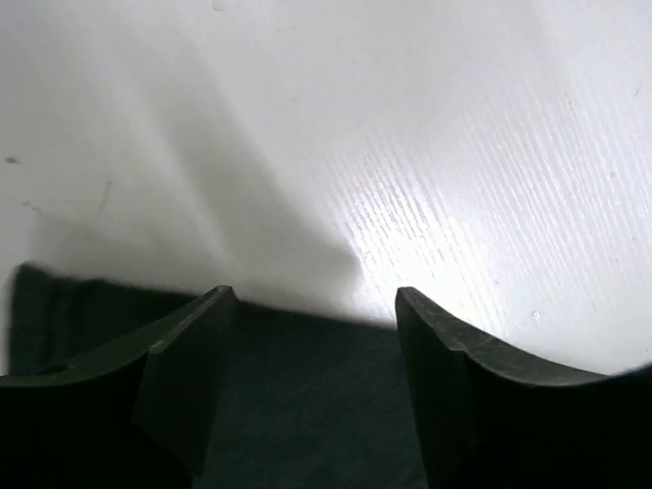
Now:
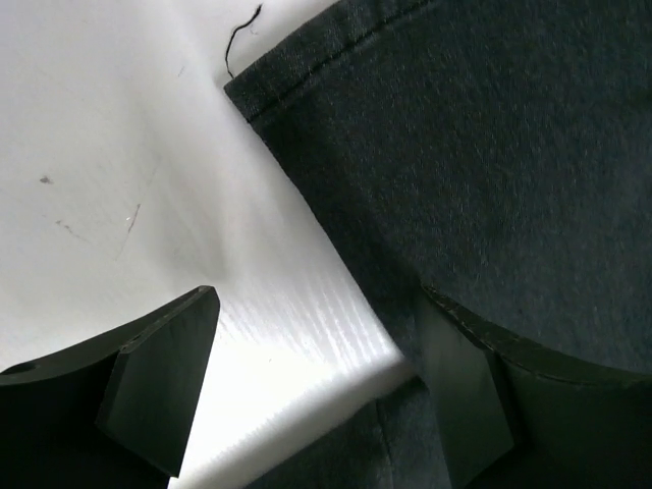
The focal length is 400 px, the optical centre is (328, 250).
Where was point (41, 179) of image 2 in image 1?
[7, 159]
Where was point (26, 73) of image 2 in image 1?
out of view
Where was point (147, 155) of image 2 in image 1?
[117, 132]
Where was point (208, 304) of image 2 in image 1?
on the gripper
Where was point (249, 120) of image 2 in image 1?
moved
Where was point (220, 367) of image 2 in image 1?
hidden
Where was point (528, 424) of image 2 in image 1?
on the gripper
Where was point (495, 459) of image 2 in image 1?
on the gripper
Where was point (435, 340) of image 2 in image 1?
on the gripper
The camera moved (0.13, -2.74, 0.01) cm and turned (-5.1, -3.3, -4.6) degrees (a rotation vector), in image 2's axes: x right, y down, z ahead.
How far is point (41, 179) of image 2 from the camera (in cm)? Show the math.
Same point in image 1: (7, 159)
Lens distortion: small
Without the rotation = (7, 159) rotated by (5.1, 3.3, 4.6) degrees = (45, 101)
Shift in y = 101 − 179 = -78 px
Pixels from centre = 101 − 250 = -149 px
Depth = (focal length × move down − pixels from centre × move ahead) ÷ shift = (400 × (-2.74) − (-149) × 0.01) ÷ (-78) = (-1096 − (-1.49)) ÷ (-78) = -1094.51 ÷ (-78) = 14.0 cm
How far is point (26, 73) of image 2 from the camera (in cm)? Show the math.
Same point in image 1: out of view, so can't triangulate
Depth by eye ≈ 13.2 cm
